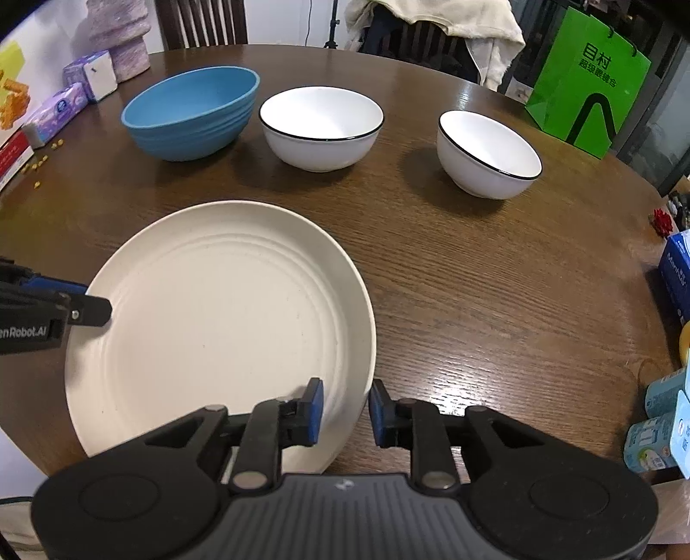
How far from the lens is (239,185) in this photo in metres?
0.27

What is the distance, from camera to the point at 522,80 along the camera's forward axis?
2393 millimetres

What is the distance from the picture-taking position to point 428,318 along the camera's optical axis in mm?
228

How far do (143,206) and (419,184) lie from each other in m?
0.28

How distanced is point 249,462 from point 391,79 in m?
0.58

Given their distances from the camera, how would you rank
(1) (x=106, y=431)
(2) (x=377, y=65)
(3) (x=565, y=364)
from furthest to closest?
(2) (x=377, y=65) → (3) (x=565, y=364) → (1) (x=106, y=431)

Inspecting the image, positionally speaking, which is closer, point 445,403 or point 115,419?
point 115,419

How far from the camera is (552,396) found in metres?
0.21

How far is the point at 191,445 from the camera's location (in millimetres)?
65

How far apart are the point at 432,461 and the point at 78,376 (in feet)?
0.65

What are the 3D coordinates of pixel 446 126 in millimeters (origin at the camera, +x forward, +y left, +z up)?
(280, -104, 190)

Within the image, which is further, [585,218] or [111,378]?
[585,218]

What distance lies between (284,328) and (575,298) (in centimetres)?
27.3

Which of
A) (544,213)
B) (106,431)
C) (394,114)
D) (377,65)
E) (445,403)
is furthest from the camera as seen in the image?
(377,65)

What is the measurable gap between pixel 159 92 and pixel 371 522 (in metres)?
0.42

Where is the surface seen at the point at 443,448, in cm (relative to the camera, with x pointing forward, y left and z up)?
(6.8, -2.3, -3.2)

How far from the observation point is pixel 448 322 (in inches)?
9.01

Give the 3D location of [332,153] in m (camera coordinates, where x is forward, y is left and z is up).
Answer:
(0.242, 0.011, 0.130)

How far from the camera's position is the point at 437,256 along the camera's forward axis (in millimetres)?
257

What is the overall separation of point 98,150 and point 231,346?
386mm

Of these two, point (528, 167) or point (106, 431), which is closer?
point (106, 431)

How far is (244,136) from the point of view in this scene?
0.31m

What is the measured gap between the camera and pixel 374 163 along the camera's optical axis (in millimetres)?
306
